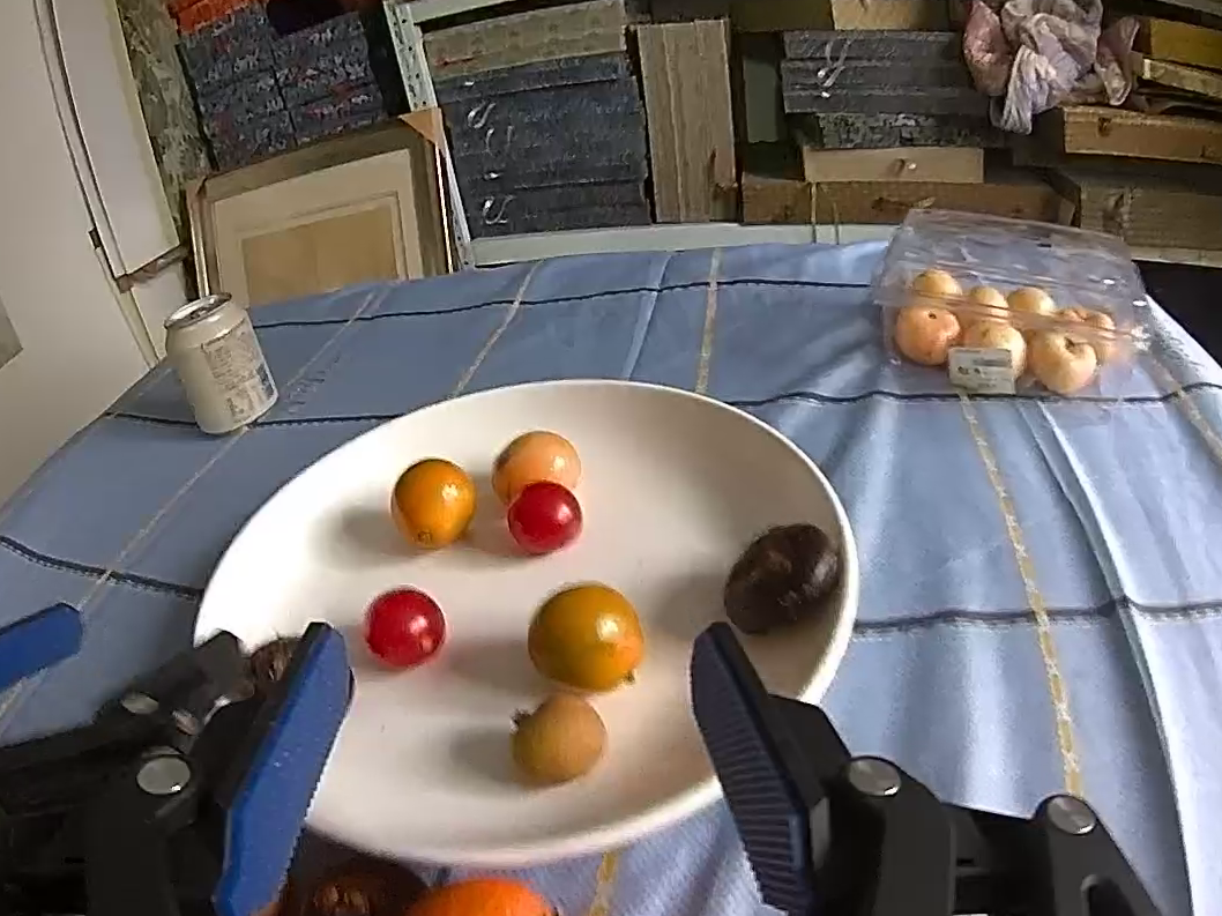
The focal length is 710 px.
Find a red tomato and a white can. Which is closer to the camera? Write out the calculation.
Red tomato: pixel (543, 516), depth ≈ 28.9 cm
White can: pixel (216, 355), depth ≈ 44.7 cm
Comparison: 28.9 < 44.7
Closer to the camera: red tomato
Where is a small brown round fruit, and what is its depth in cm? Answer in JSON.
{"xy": [557, 741], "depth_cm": 19.7}
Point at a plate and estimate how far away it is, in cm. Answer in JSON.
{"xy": [678, 475], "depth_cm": 32.0}
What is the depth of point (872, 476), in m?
0.303
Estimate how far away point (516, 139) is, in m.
1.271
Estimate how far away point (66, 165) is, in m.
1.183
